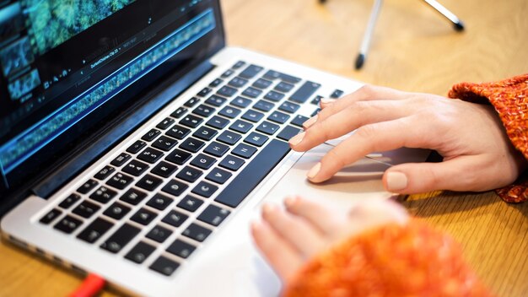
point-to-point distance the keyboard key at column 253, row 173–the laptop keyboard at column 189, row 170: 2.2 inches.
